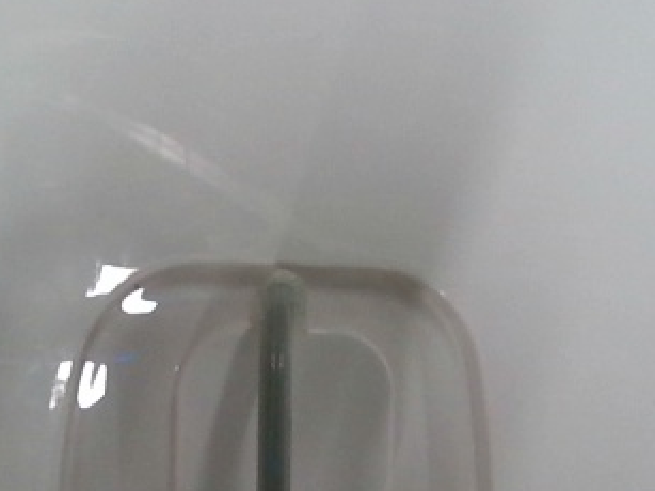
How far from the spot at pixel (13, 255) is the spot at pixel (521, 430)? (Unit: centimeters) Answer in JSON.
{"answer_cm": 13.3}
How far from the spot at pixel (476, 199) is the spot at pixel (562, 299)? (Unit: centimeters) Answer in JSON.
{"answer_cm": 3.4}
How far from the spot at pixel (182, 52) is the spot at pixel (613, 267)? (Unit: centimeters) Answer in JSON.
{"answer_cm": 11.7}
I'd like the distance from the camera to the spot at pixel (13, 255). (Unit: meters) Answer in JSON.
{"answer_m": 0.193}
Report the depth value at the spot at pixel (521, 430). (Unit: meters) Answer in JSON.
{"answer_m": 0.211}
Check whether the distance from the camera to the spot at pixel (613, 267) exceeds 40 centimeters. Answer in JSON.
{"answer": false}
